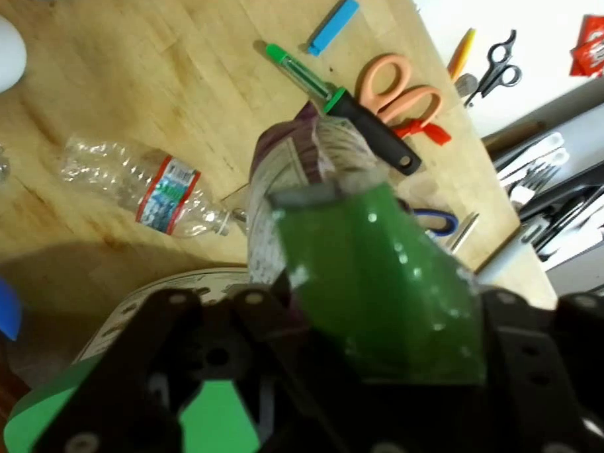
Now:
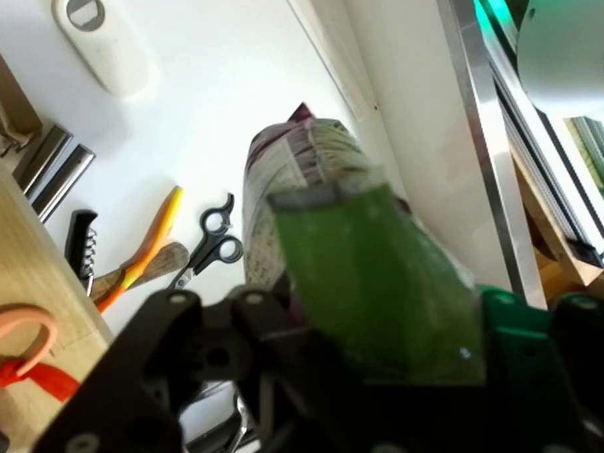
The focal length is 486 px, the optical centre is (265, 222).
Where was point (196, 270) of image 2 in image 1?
[483, 94]
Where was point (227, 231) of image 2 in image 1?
[509, 61]
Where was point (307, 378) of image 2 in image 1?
on the gripper
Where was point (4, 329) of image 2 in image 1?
[414, 100]
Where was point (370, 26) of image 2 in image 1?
out of view
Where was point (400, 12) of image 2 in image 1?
out of view
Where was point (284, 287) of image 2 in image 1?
on the gripper
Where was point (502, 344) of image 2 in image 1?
on the gripper
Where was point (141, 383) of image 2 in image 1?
on the gripper
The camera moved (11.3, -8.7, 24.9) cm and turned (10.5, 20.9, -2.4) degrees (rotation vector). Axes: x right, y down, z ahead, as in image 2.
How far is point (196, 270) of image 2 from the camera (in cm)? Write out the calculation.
Same point in image 1: (483, 94)
Lens distortion: small
Without the rotation = (483, 94) rotated by (-10.5, -20.9, 2.4) degrees = (292, 198)
Parallax in x = 292 - 196 = 96 px
Pixels from centre = 292 - 265 = 27 px
Depth = (focal length * move right - pixels from centre * move ahead) / parallax = (486 * 11.3 - 27 * 24.9) / 96 = (5491.8 - 672.3) / 96 = 4819.5 / 96 = 50.2 cm
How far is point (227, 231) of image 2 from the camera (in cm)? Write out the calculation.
Same point in image 1: (509, 61)
Lens distortion: small
Without the rotation = (509, 61) rotated by (-10.5, -20.9, 2.4) degrees = (312, 172)
Parallax in x = 312 - 227 = 85 px
Pixels from centre = 312 - 265 = 47 px
Depth = (focal length * move right - pixels from centre * move ahead) / parallax = (486 * 11.3 - 47 * 24.9) / 85 = (5491.8 - 1170.3) / 85 = 4321.5 / 85 = 50.8 cm
